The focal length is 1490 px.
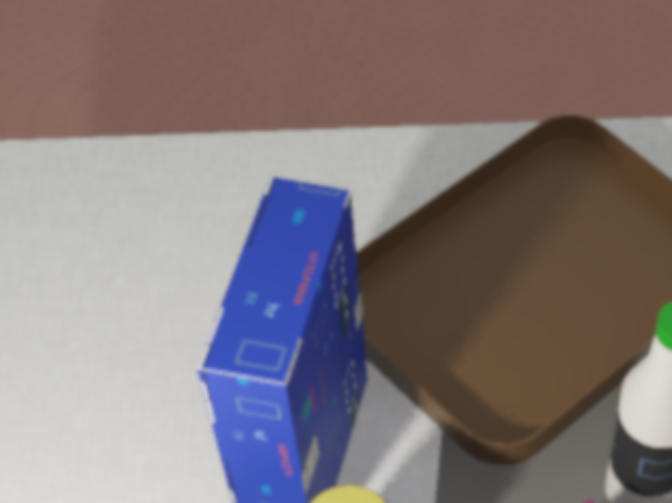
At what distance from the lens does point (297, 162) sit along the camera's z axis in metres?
1.357

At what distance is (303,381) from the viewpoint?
97.9 centimetres

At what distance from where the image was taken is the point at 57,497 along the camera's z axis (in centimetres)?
116.8

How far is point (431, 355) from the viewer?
1218 millimetres

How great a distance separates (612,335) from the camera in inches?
47.95

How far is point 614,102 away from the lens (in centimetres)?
223.1

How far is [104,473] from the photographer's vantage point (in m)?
1.177

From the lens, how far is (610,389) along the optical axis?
1.183 metres

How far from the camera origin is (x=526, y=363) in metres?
1.207
